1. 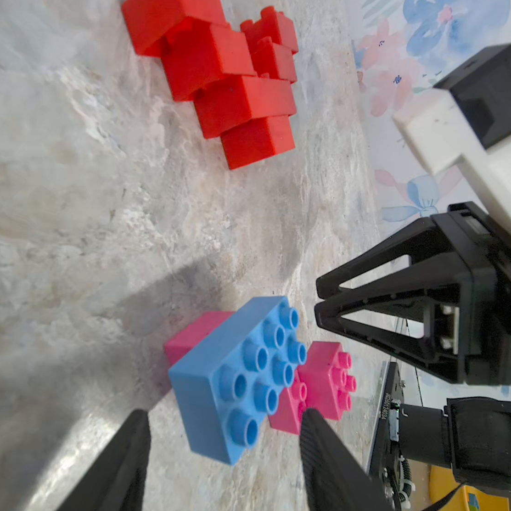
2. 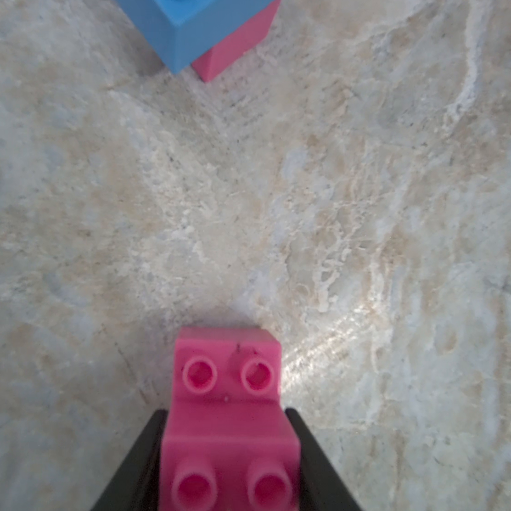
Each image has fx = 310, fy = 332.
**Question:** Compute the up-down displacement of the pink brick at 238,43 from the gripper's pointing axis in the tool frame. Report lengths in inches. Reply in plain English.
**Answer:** Move 3.9 inches up.

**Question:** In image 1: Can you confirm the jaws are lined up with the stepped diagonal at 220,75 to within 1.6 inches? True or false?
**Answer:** false

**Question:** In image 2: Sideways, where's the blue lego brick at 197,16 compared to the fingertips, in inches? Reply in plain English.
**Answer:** Should be 0.3 inches to the left.

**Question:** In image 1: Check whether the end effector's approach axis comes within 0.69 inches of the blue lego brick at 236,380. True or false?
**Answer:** true

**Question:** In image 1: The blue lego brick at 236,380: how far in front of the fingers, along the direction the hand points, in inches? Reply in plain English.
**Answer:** 0.3 inches ahead.

